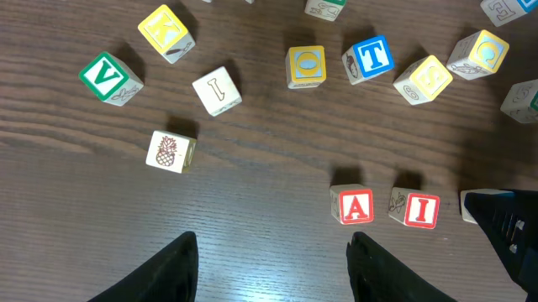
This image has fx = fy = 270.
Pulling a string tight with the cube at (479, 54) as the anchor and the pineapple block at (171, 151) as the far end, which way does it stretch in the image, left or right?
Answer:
left
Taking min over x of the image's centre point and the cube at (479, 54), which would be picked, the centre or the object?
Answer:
the centre
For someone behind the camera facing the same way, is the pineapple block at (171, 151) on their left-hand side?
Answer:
yes
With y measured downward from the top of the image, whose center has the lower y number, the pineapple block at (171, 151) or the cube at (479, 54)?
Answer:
the cube
